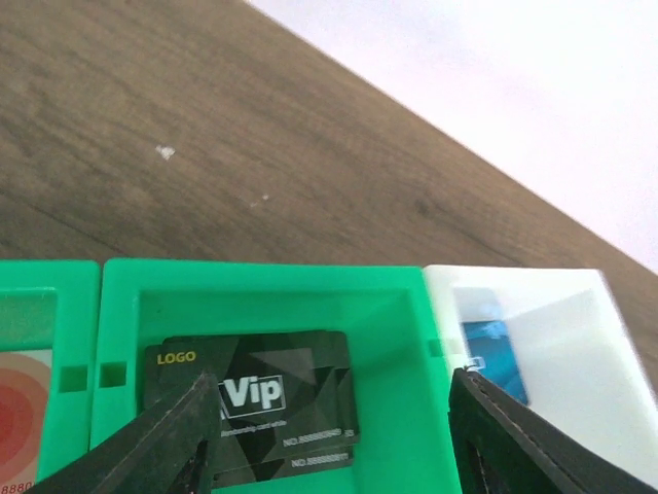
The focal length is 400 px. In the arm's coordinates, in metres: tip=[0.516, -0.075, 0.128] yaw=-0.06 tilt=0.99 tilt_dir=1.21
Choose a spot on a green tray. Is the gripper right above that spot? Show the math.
Green tray: at (156, 301)
Where the gripper would land: (247, 427)
Error right in the image ≈ -0.044 m
Error up in the image ≈ 0.034 m
Image right, in the arm's axes = (cos(yaw), sin(yaw)) = (cos(-0.06), sin(-0.06)) = (0.998, -0.060)
Image up, in the arm's axes = (-sin(yaw), cos(yaw)) = (0.060, 0.998)
Move = error right · image right + error up · image up = -0.044 · (0.998, -0.060) + 0.034 · (0.060, 0.998) = (-0.042, 0.037) m
New position = tip + move = (0.516, -0.075) + (-0.042, 0.037) = (0.474, -0.038) m
Length of the move = √((-0.042)² + 0.037²) = 0.056 m
Lined up (within 0.02 m)? 0.056 ≥ 0.02, so no
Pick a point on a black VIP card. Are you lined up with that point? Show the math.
Black VIP card: at (286, 390)
Where the gripper would land: (247, 427)
Error right in the image ≈ 0.016 m
Error up in the image ≈ 0.016 m
Image right, in the arm's axes = (cos(yaw), sin(yaw)) = (cos(-0.06), sin(-0.06)) = (0.998, -0.060)
Image up, in the arm's axes = (-sin(yaw), cos(yaw)) = (0.060, 0.998)
Move = error right · image right + error up · image up = 0.016 · (0.998, -0.060) + 0.016 · (0.060, 0.998) = (0.017, 0.015) m
New position = tip + move = (0.516, -0.075) + (0.017, 0.015) = (0.533, -0.060) m
Length of the move = √(0.017² + 0.015²) = 0.023 m
Lined up (within 0.02 m)? 0.023 ≥ 0.02, so no
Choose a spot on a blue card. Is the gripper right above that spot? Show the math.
Blue card: at (487, 337)
Where the gripper would land: (247, 427)
Error right in the image ≈ 0.146 m
Error up in the image ≈ 0.055 m
Image right, in the arm's axes = (cos(yaw), sin(yaw)) = (cos(-0.06), sin(-0.06)) = (0.998, -0.060)
Image up, in the arm's axes = (-sin(yaw), cos(yaw)) = (0.060, 0.998)
Move = error right · image right + error up · image up = 0.146 · (0.998, -0.060) + 0.055 · (0.060, 0.998) = (0.149, 0.046) m
New position = tip + move = (0.516, -0.075) + (0.149, 0.046) = (0.665, -0.029) m
Length of the move = √(0.149² + 0.046²) = 0.156 m
Lined up (within 0.02 m)? 0.156 ≥ 0.02, so no
